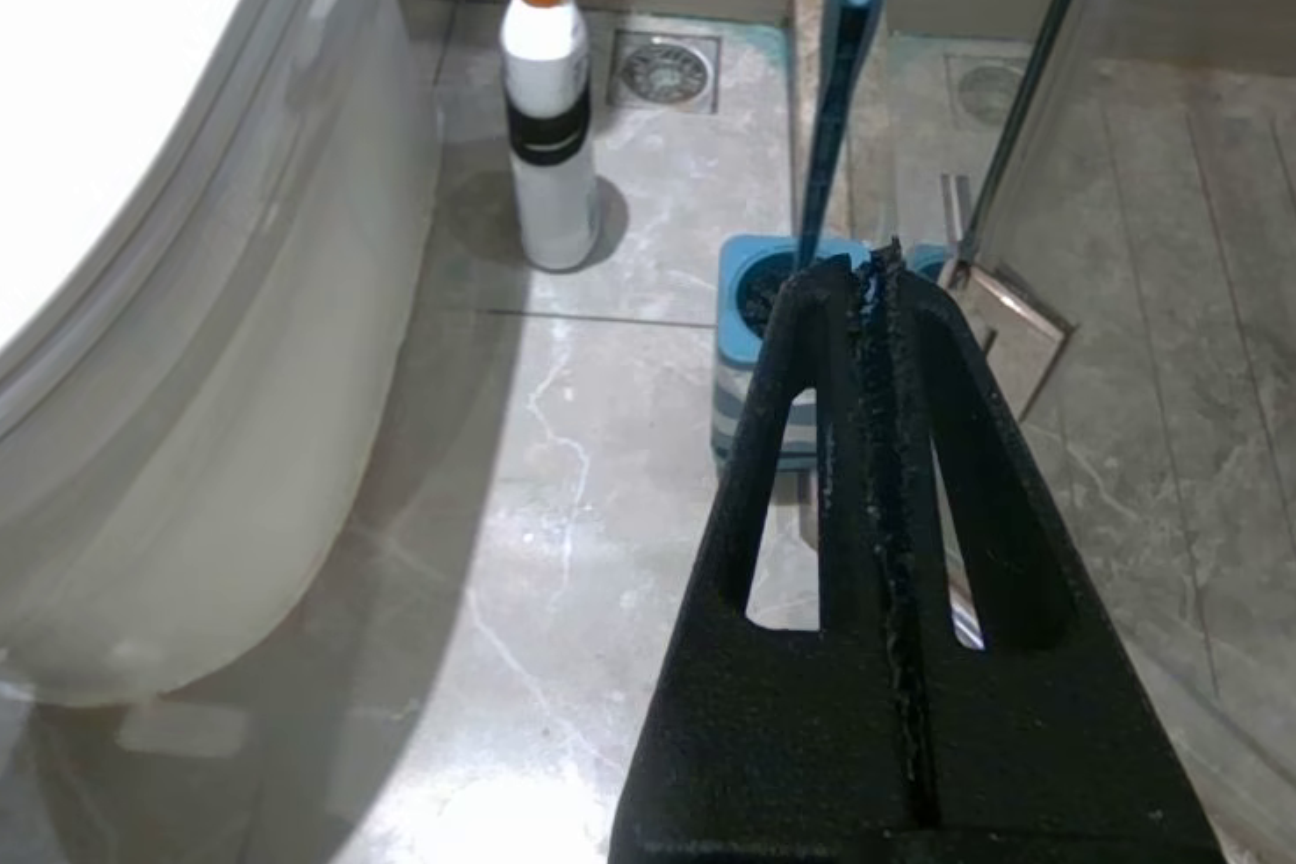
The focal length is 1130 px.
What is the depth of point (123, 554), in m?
0.532
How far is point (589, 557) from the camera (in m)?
0.769
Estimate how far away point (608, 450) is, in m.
0.814
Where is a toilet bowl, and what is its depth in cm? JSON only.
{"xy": [23, 234], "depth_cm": 36.1}
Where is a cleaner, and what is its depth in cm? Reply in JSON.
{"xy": [547, 37], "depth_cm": 72.0}
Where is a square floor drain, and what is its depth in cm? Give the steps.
Location: (664, 64)
Edges: (613, 68), (717, 75)
Size in the image = sqrt((717 - 613)^2 + (75 - 68)^2) = 104 px
True size: about 9.4 cm
Distance = focal length * true size / size in the image = 1130 * 9.4 / 104 = 102.1 cm
